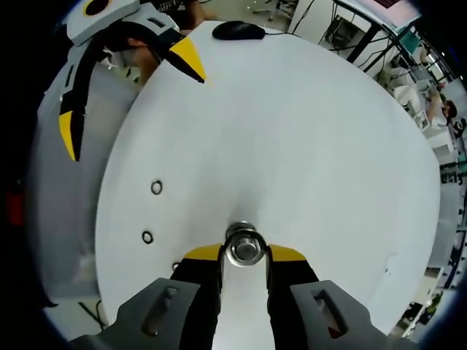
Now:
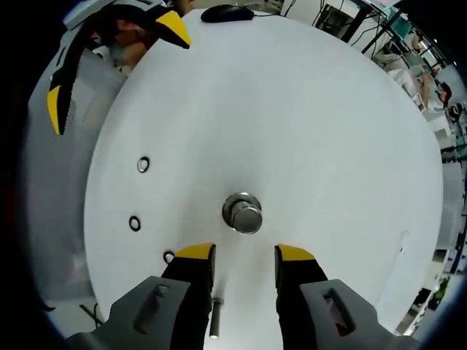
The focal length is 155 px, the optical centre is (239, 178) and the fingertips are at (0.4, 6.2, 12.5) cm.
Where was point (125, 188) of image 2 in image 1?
[138, 205]
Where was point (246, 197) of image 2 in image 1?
[247, 225]
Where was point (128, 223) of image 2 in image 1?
[140, 237]
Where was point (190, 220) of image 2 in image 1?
[197, 238]
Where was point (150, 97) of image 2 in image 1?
[161, 118]
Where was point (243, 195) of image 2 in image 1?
[245, 223]
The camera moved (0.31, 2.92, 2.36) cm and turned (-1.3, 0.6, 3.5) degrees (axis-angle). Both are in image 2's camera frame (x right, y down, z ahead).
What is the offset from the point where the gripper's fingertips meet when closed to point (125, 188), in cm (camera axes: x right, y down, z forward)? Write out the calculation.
In image 1: (138, 205)
Lens distortion: too large to triangulate
Depth ≈ 14.9 cm
Right of the camera ≈ -13.6 cm
Down from the camera ≈ 1.2 cm
From the fingertips = (right, down, depth) − fingertips = (-13.6, 1.2, 14.9) − (0.4, 6.2, 12.5) = (-14.0, -5.0, 2.4) cm
Between the fingers? no
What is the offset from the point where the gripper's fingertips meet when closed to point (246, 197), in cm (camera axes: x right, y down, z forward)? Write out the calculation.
In image 1: (247, 225)
Lens distortion: small
With the camera's turn undone = (247, 225) rotated by (1.3, -0.6, -3.5) degrees = (248, 221)
Shift in y = 221 − 197 = 24 px
Pixels from centre = 221 − 178 = 43 px
Depth = (focal length × move down − pixels from centre × move ahead) / shift = (155 × 2.92 − 43 × 2.36) / 24 = (452.6 − 101.48) / 24 = 351.12 / 24 = 14.6 cm
Right of the camera = (x − centre x) × depth / focal length = (246 − 239) × 14.6 / 155 = 0.7 cm
Down from the camera = (y − centre y) × depth / focal length = (197 − 178) × 14.6 / 155 = 1.8 cm
From the fingertips = (right, down, depth) − fingertips = (0.7, 1.8, 14.6) − (0.4, 6.2, 12.5) = (0.3, -4.4, 2.1) cm
Between the fingers? no
